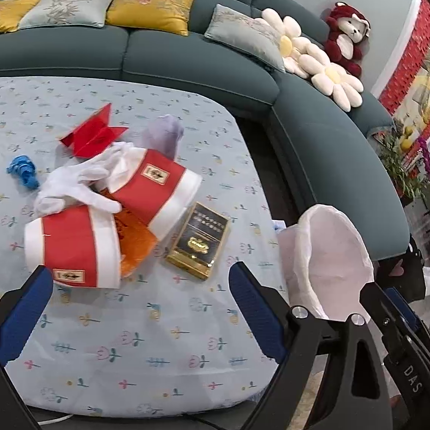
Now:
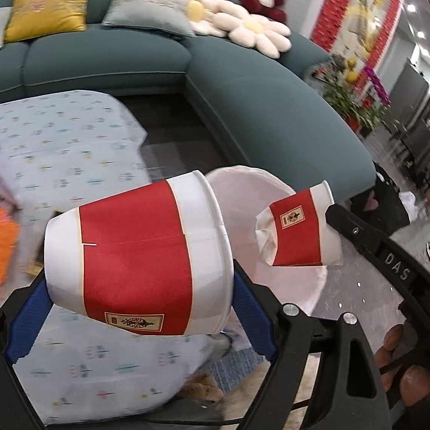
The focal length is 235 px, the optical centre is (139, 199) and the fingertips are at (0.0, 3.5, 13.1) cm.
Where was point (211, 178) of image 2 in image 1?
[313, 211]
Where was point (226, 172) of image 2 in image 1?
[322, 209]
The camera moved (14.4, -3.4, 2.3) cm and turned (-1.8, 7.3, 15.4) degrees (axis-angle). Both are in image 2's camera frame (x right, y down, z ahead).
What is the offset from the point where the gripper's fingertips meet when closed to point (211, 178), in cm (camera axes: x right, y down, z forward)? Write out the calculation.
Match in image 1: (313, 211)
Lens distortion: too large to triangulate
Estimated depth ≈ 32.7 cm
Right of the camera ≈ 10.5 cm
Down from the camera ≈ -3.0 cm
From the fingertips = (right, down, depth) - fingertips = (10.5, -3.0, 32.7) - (0.0, 3.5, 13.1) = (10.5, -6.5, 19.6) cm
Between the fingers? no
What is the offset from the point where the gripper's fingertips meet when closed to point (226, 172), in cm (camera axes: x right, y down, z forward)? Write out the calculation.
Match in image 1: (322, 209)
Lens distortion: too large to triangulate
Estimated depth ≈ 34.2 cm
Right of the camera ≈ 13.5 cm
Down from the camera ≈ -4.1 cm
From the fingertips = (right, down, depth) - fingertips = (13.5, -4.1, 34.2) - (0.0, 3.5, 13.1) = (13.5, -7.6, 21.1) cm
Between the fingers? no
